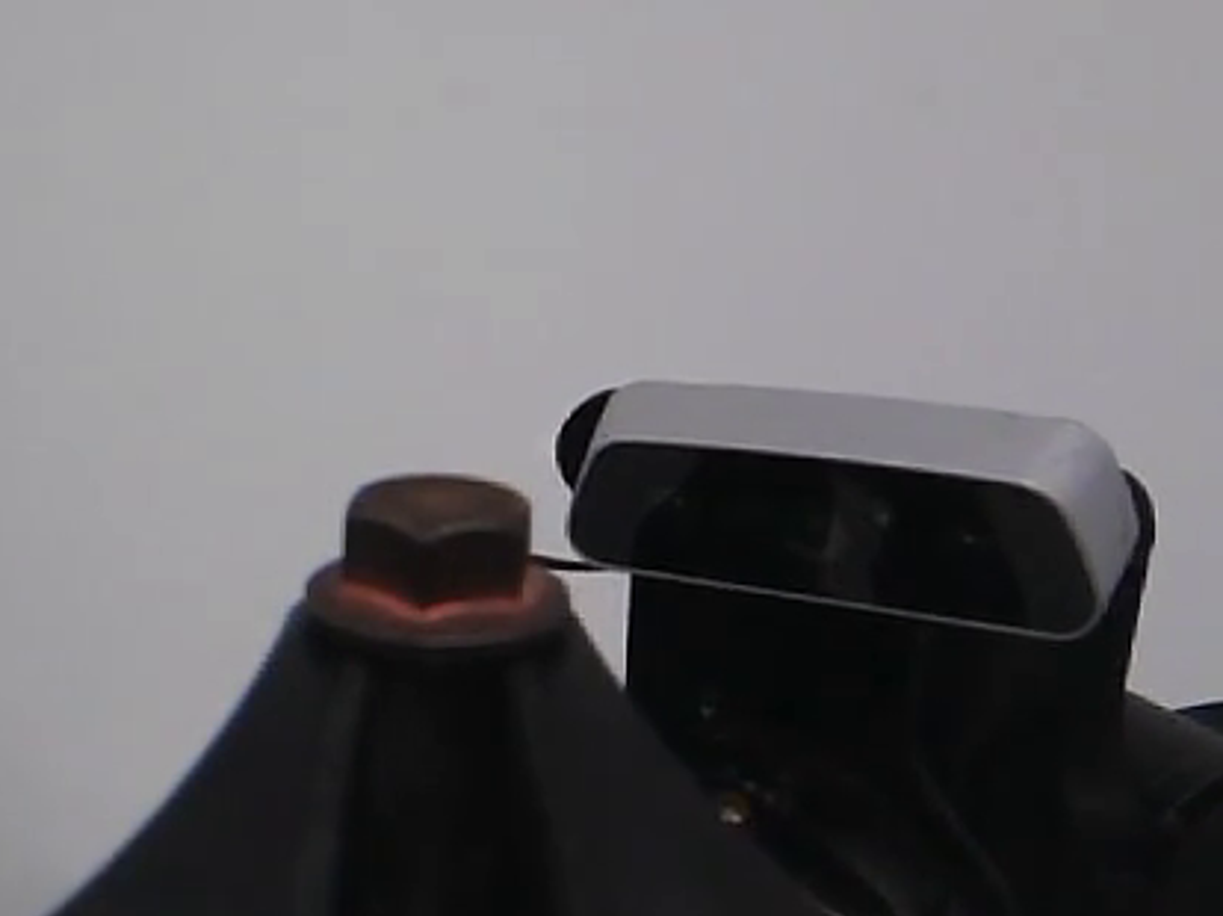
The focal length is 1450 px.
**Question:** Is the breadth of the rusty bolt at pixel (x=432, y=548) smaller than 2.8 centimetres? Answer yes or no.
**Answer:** Yes

